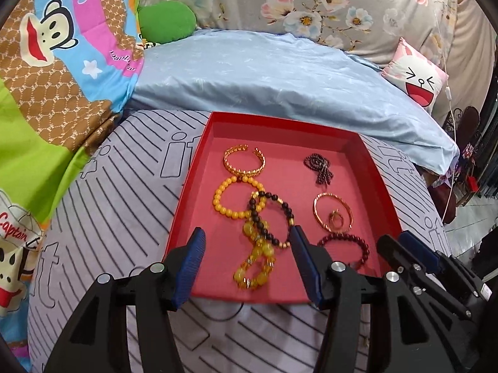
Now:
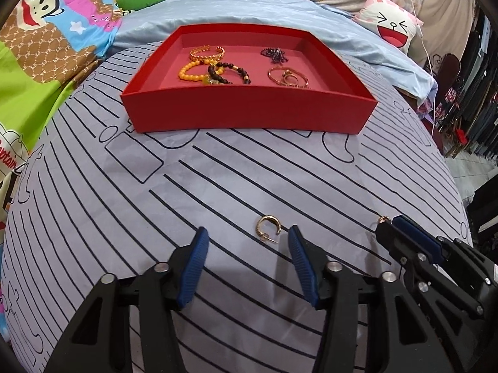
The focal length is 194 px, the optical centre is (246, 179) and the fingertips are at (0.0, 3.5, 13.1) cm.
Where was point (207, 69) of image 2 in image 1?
[247, 201]
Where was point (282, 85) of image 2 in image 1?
[327, 231]
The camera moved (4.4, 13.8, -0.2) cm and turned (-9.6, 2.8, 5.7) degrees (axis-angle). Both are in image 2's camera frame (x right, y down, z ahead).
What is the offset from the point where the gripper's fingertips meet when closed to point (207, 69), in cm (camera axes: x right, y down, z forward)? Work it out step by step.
In image 1: (247, 201)
Lens distortion: too large to triangulate
Depth by eye ≈ 24.2 cm
Right of the camera ≈ -5.7 cm
Down from the camera ≈ -15.7 cm
From the fingertips = (right, down, depth) - fingertips = (-5.7, -15.7, 24.2) - (0.0, 3.5, 13.1) = (-5.7, -19.2, 11.1) cm
Between the fingers? no
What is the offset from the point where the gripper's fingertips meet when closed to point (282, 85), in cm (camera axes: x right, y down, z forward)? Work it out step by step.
In image 1: (327, 231)
Lens distortion: too large to triangulate
Depth by eye ≈ 22.9 cm
Right of the camera ≈ 4.6 cm
Down from the camera ≈ -12.3 cm
From the fingertips = (right, down, depth) - fingertips = (4.6, -12.3, 22.9) - (0.0, 3.5, 13.1) = (4.6, -15.8, 9.8) cm
Between the fingers? no
